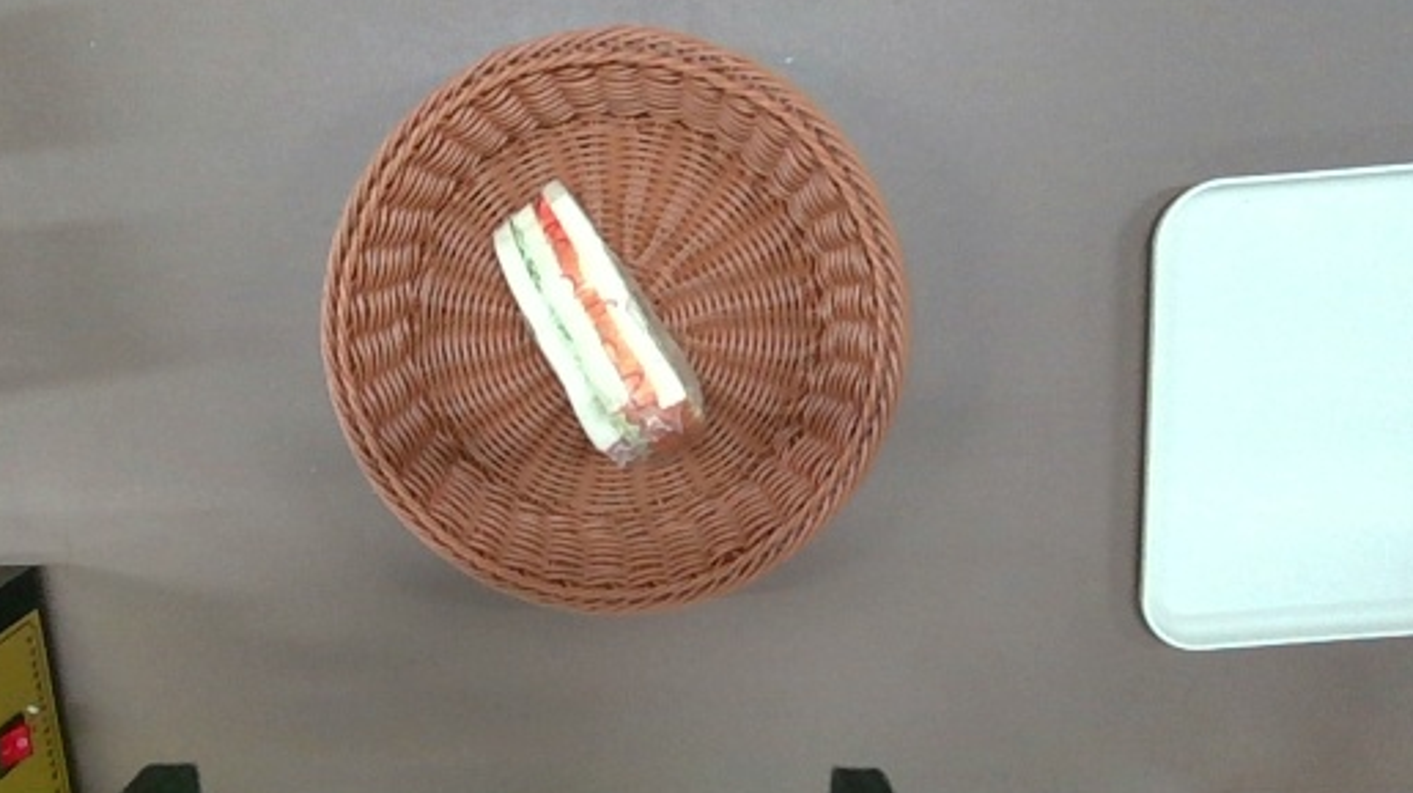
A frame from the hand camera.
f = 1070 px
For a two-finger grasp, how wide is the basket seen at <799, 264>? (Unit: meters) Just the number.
0.294
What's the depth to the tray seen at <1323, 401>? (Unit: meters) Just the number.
0.585
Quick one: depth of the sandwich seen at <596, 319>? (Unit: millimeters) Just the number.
490
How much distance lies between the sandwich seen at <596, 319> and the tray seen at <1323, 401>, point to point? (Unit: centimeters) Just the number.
41.4
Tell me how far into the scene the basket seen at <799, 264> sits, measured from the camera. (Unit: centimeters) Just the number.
56.4
